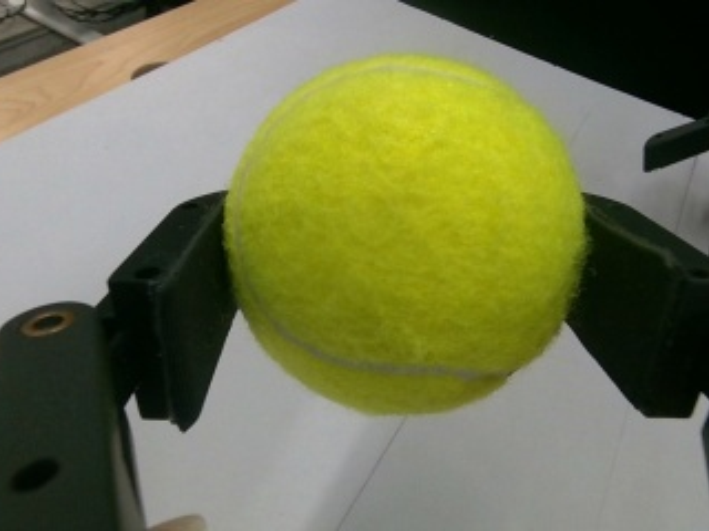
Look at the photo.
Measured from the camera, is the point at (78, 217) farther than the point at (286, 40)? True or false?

False.

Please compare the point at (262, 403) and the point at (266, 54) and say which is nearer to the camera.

the point at (262, 403)

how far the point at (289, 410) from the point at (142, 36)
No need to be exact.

roughly 40 cm

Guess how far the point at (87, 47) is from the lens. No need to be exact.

Estimated at 43 cm.

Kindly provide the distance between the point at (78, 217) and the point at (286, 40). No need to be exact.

25 cm or so.

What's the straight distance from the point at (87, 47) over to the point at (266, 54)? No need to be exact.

Roughly 16 cm in a straight line.

